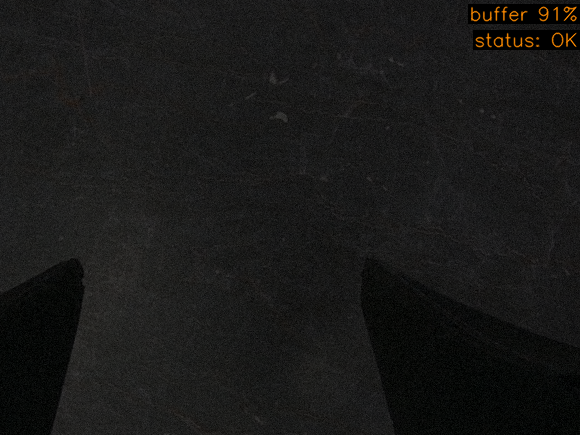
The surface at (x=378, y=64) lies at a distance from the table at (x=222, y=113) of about ten centimetres.
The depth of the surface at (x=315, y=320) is twenty-eight centimetres.
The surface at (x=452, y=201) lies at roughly twenty-nine centimetres from the camera.
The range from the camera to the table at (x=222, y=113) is twenty-nine centimetres.
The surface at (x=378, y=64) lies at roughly thirty centimetres from the camera.
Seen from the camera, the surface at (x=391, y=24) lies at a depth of thirty centimetres.
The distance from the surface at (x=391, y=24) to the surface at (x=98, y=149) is twenty centimetres.
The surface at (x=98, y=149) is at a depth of twenty-nine centimetres.
